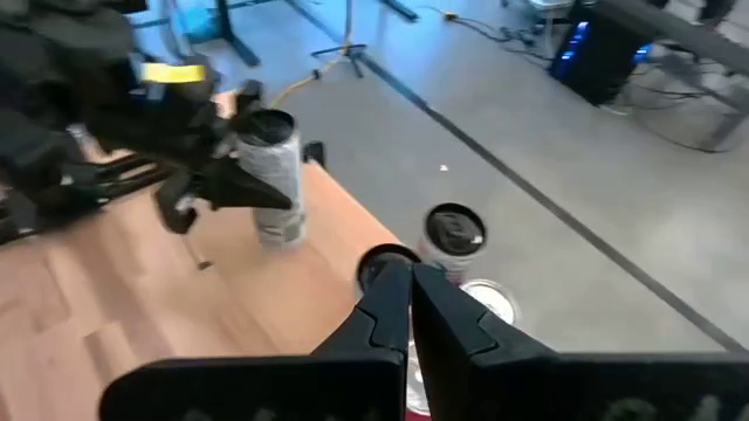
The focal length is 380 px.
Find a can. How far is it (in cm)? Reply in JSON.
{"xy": [453, 237], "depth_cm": 31.5}
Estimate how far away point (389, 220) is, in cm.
176.6
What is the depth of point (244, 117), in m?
0.364
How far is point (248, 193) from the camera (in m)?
0.343
